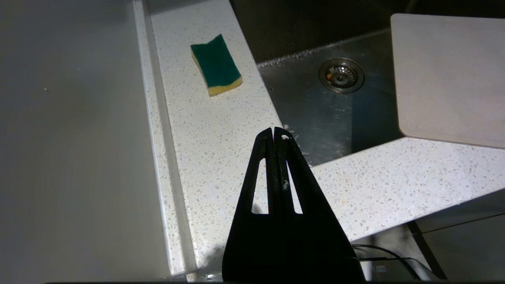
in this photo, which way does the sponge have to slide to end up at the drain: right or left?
Right.
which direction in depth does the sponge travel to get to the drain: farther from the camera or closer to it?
Farther.
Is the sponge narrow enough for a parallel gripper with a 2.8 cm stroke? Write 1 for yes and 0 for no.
0
